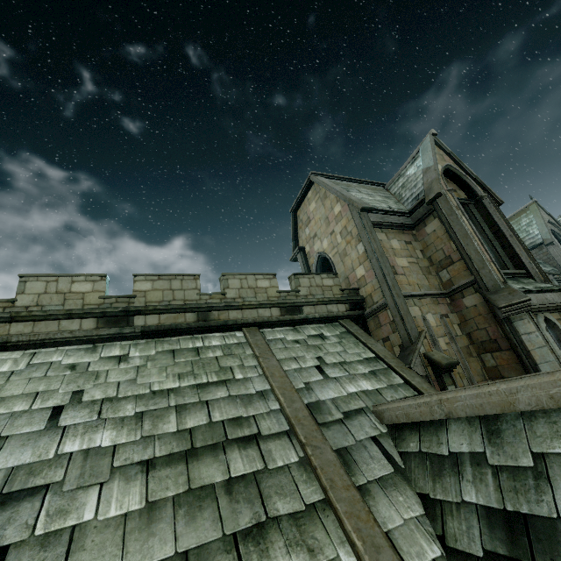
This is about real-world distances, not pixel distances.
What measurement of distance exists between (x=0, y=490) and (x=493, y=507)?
7645 millimetres

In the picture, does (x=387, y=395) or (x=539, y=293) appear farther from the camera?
(x=539, y=293)

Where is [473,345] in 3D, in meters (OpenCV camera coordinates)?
(7.49, 2.53, 10.88)

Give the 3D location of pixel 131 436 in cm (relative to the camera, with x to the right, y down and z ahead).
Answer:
(-302, 316, 567)

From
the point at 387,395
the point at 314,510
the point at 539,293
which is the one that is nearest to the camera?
the point at 314,510

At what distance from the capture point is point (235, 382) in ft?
24.8

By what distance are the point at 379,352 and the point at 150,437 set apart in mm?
7271

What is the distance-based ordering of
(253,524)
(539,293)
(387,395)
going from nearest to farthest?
(253,524) → (387,395) → (539,293)

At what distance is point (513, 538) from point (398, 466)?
2.22 m

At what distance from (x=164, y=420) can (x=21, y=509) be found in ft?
7.80

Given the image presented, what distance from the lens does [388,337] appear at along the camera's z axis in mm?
11117

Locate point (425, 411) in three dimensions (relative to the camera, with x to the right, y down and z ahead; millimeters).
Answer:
(2954, 2668, 5711)

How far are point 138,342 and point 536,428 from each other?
30.4 feet

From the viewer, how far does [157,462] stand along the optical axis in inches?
207

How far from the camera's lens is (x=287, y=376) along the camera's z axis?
7.89 metres

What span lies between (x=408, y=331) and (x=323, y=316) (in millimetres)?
3143

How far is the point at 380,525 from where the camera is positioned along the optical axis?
475cm

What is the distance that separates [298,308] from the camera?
11.1m

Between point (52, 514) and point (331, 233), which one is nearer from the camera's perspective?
point (52, 514)

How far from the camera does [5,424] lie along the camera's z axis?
219 inches

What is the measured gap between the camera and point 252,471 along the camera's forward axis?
17.5ft

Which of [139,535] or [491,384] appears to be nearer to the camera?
[139,535]

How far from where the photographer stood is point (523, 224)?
101 ft
